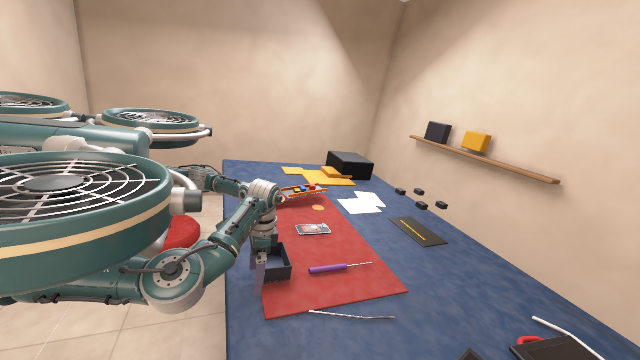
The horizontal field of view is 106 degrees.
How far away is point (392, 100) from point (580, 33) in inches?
67.30

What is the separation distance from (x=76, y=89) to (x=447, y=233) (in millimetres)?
3035

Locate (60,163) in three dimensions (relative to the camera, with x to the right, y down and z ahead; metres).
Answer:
(-0.383, -0.024, 0.357)

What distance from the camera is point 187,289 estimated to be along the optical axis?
1.128 ft

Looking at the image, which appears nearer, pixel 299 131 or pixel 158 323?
pixel 158 323

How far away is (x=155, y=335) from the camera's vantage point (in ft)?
4.33

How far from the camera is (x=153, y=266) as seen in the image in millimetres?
348

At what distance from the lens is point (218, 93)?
100.42 inches

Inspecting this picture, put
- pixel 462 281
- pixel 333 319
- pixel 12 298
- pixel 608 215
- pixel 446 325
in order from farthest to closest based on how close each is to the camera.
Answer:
1. pixel 608 215
2. pixel 462 281
3. pixel 446 325
4. pixel 333 319
5. pixel 12 298

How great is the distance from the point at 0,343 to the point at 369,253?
5.958ft

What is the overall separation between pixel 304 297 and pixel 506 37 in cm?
232.9

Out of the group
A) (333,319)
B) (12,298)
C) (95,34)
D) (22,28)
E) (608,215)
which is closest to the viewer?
(12,298)

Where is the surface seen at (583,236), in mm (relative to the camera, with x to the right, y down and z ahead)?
(1552, 333, 1424)

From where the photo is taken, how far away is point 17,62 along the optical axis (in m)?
1.43

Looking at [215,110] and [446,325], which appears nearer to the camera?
[446,325]

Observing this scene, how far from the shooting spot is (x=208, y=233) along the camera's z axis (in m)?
2.23

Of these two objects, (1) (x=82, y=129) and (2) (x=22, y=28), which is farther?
(2) (x=22, y=28)

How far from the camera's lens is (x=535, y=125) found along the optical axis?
5.431ft

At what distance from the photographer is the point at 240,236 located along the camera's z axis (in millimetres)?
436

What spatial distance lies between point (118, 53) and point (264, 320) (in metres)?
2.68

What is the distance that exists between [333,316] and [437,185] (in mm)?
2020

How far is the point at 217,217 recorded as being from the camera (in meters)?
2.51

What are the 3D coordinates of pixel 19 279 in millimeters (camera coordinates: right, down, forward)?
(-259, 86, 209)
